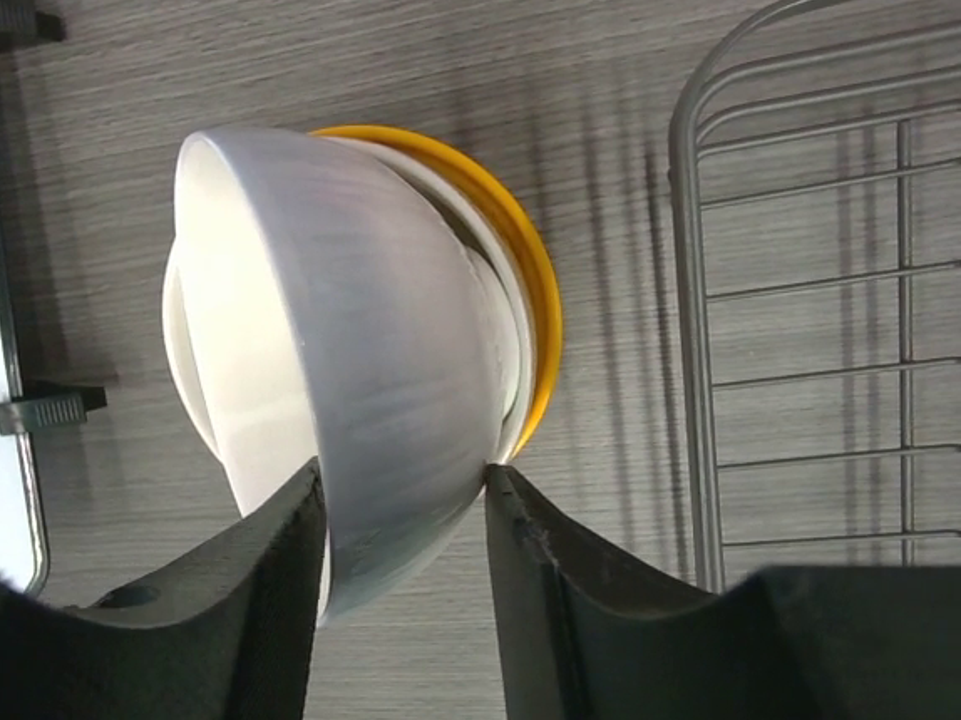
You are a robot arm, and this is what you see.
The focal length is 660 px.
1. Relative to the TCP, is the white bowl located at (x=330, y=324) off to the right? (Y/N)
N
2. Which way is the dish rack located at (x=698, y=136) from the fingertips, left or right, and how far?
Right by 9.7cm
3. Quick check: fingertips to the dish rack, along the approach axis, how far?
Approx. 12.7cm
